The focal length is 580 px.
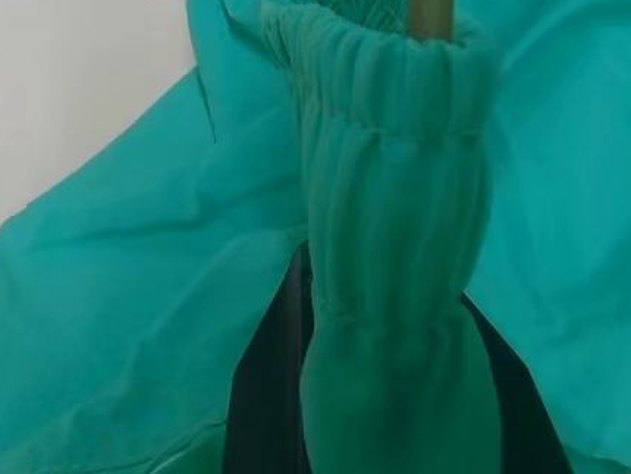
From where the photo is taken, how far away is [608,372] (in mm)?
132

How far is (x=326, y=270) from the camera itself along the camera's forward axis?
0.205 ft

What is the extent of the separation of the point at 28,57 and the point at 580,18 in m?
0.18

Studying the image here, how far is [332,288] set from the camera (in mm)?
63

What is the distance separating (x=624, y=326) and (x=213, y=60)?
125mm

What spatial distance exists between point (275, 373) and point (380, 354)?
1.1cm

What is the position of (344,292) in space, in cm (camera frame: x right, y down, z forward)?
(0.3, 0.6, 6.2)

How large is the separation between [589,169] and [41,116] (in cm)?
16.9

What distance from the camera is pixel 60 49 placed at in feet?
0.65

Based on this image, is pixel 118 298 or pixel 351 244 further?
pixel 118 298

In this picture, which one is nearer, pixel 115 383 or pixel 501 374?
pixel 501 374

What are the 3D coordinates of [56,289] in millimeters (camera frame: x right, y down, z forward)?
(-63, 13, 141)

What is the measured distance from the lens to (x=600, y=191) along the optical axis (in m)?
0.14

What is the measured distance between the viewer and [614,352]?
132 millimetres

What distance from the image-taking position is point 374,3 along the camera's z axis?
8.5cm

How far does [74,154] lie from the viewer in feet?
0.61

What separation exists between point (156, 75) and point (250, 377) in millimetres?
153

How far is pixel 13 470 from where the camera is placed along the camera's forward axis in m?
0.13

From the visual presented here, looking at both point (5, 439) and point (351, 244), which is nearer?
point (351, 244)

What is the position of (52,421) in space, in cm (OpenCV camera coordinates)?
(-5.8, 4.1, 12.8)
